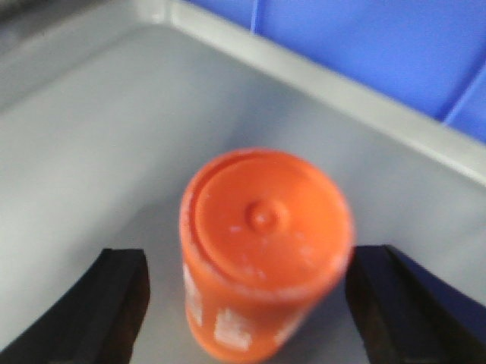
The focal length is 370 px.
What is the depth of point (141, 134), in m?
0.22
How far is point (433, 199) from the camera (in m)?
0.20
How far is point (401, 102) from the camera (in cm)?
23.1
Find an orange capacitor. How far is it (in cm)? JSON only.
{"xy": [266, 223], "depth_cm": 10.4}
